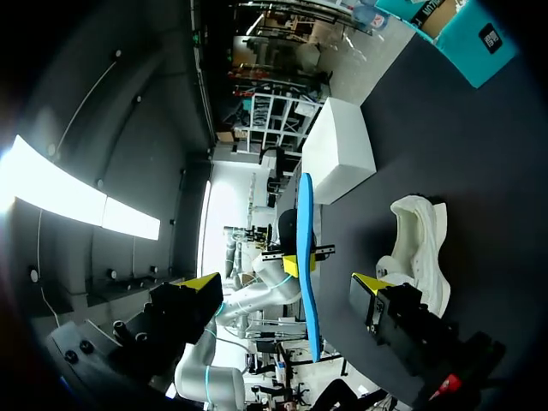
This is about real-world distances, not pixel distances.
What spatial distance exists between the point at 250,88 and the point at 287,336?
398.7 cm

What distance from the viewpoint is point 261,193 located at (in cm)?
455.3

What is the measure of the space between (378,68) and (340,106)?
176.3 cm

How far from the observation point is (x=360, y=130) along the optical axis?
21.29 inches

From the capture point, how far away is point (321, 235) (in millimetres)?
926

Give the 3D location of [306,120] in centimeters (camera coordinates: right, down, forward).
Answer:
(46.6, -209.8, 379.0)

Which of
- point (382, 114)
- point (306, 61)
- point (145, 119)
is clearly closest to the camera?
point (382, 114)

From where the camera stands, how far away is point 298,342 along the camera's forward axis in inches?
73.74

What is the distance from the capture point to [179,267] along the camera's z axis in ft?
13.62

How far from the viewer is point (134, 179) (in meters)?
2.30

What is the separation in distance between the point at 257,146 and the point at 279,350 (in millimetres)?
4918

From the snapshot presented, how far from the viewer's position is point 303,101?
9.682ft

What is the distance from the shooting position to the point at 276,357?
1.70 m

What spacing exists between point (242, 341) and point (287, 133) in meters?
5.39

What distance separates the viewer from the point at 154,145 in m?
2.74

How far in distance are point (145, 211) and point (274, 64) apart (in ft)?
16.02

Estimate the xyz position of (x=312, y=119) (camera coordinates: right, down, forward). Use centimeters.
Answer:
(55.6, -201.4, 358.7)

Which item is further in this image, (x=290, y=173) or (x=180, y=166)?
(x=180, y=166)

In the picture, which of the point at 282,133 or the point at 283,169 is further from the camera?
the point at 282,133

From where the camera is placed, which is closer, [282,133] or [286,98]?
[286,98]

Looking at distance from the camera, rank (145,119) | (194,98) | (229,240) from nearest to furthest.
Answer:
1. (229,240)
2. (145,119)
3. (194,98)

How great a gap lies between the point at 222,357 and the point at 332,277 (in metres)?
5.18

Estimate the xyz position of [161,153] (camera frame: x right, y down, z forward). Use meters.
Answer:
(-2.740, -1.247, 3.093)
